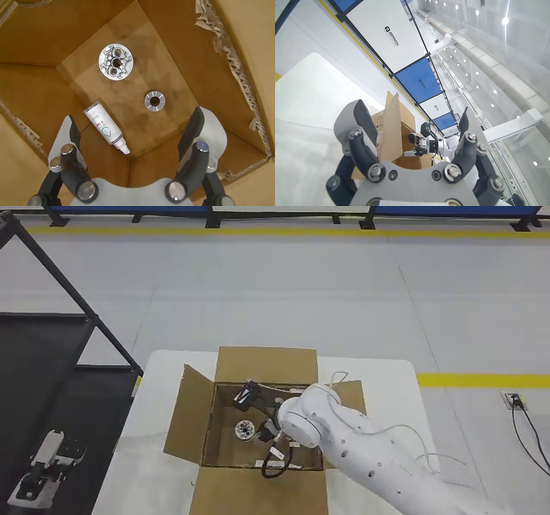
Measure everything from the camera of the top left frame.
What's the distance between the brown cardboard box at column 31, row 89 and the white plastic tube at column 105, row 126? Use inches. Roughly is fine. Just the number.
6
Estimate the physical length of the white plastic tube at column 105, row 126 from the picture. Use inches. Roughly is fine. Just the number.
5
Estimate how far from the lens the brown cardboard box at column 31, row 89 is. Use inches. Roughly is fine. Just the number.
7
